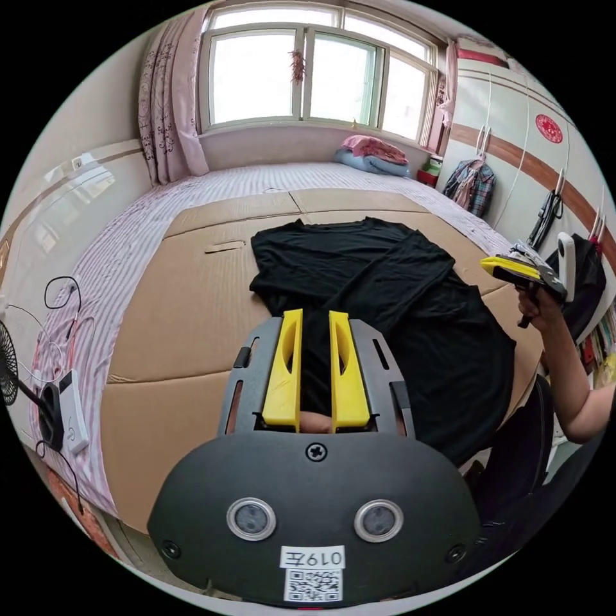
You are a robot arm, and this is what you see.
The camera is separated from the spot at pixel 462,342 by 36.0 centimetres.
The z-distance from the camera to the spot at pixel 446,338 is 36.7 centimetres.
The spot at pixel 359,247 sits 57.8 centimetres from the camera.
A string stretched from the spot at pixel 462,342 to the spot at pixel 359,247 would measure 43.2 centimetres.
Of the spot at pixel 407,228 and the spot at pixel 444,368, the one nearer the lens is the spot at pixel 444,368.
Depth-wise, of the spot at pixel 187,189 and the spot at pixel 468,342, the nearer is the spot at pixel 468,342.
